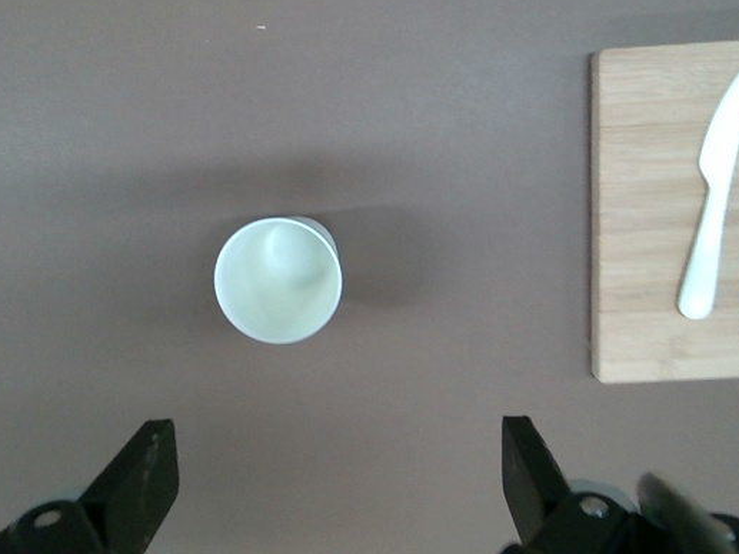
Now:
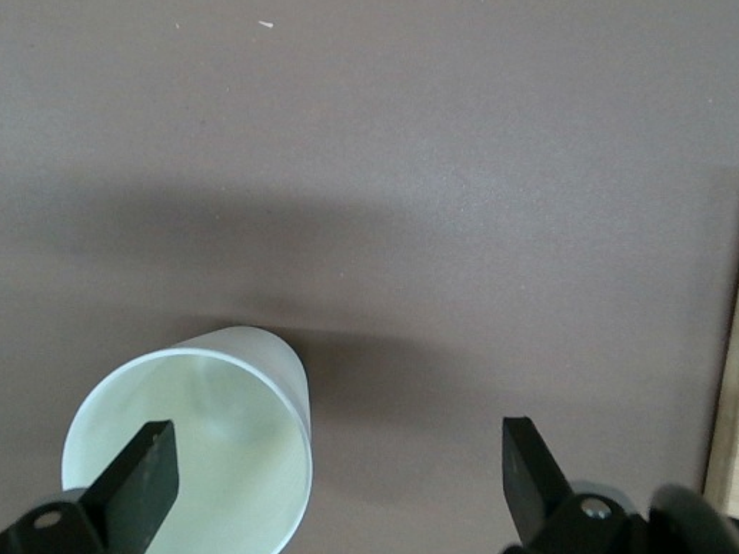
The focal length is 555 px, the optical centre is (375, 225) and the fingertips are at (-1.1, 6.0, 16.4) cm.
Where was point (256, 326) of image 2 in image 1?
[297, 214]
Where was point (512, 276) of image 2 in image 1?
[447, 153]
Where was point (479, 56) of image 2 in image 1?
[399, 17]
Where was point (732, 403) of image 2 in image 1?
[595, 202]
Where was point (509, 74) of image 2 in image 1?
[420, 25]
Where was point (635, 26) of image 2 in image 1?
out of view
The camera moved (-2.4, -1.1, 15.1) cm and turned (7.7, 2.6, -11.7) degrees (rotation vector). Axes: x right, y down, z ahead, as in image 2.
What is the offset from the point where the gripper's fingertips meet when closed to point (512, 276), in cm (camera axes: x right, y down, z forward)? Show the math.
In image 1: (447, 153)
Lens distortion: small
Corrected for the turn = (447, 153) rotated by (-7.7, -2.6, 11.7) degrees = (427, 241)
Disparity in x = 427 - 512 = -85 px
Pixels from centre = 427 - 375 = 52 px
Depth = (focal length × move right - pixels from centre × move ahead) / disparity = (555 × (-2.4) - 52 × 15.1) / (-85) = (-1332 - 785.2) / (-85) = -2117.2 / (-85) = 24.9 cm
Right of the camera = (x - centre x) × depth / focal length = (512 - 375) × 24.9 / 555 = 6.1 cm
Down from the camera = (y - centre y) × depth / focal length = (276 - 225) × 24.9 / 555 = 2.3 cm
From the fingertips = (right, down, depth) - fingertips = (6.1, 2.3, 24.9) - (-1.1, 6.0, 16.4) = (7.2, -3.7, 8.5) cm
Would closing now pinch that exact spot? no
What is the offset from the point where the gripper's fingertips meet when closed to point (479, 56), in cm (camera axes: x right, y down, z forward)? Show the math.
In image 1: (399, 17)
Lens distortion: small
Corrected for the turn = (399, 17) rotated by (-7.7, -2.6, 11.7) degrees = (406, 105)
Disparity in x = 406 - 479 = -73 px
Pixels from centre = 406 - 375 = 31 px
Depth = (focal length × move right - pixels from centre × move ahead) / disparity = (555 × (-2.4) - 31 × 15.1) / (-73) = (-1332 - 468.1) / (-73) = -1800.1 / (-73) = 24.7 cm
Right of the camera = (x - centre x) × depth / focal length = (479 - 375) × 24.7 / 555 = 4.6 cm
Down from the camera = (y - centre y) × depth / focal length = (56 - 225) × 24.7 / 555 = -7.5 cm
From the fingertips = (right, down, depth) - fingertips = (4.6, -7.5, 24.7) - (-1.1, 6.0, 16.4) = (5.7, -13.5, 8.3) cm
Would closing now pinch that exact spot? no
